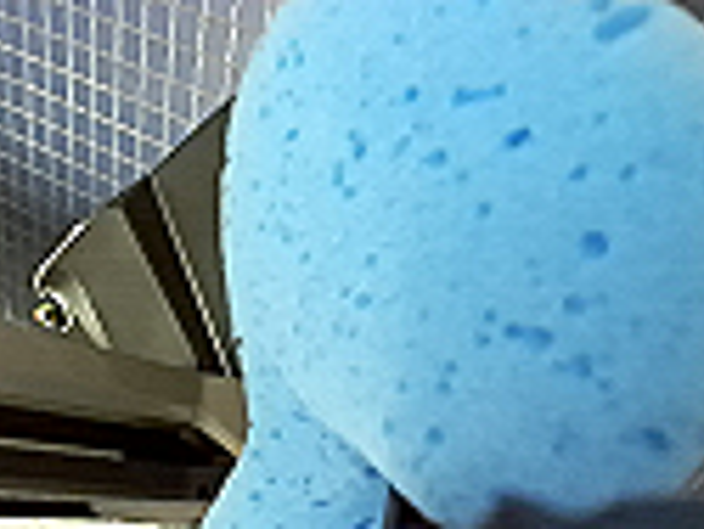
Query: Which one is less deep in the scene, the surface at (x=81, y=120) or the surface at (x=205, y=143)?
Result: the surface at (x=205, y=143)
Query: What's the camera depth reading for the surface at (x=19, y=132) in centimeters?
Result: 92.1 cm
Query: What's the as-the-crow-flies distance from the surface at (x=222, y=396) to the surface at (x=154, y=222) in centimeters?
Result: 27.0 cm
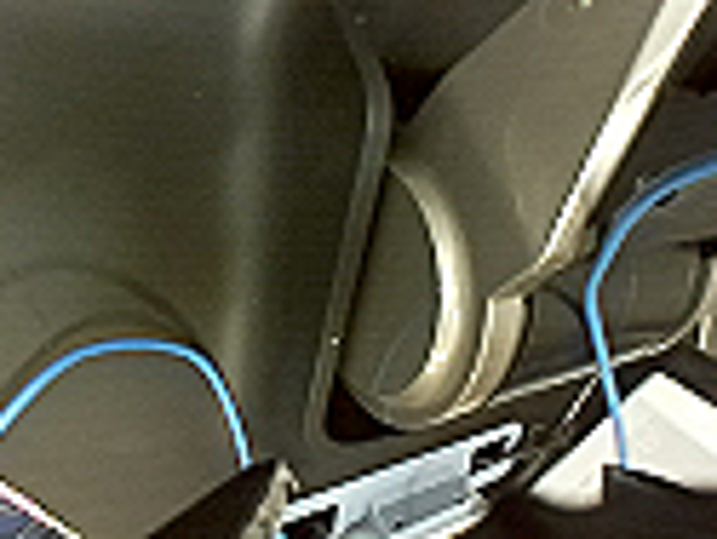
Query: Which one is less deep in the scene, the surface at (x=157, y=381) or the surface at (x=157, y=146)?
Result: the surface at (x=157, y=146)
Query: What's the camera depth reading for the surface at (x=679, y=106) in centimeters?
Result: 14.1 cm
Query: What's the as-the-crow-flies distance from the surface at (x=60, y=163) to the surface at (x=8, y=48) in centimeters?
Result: 3.5 cm
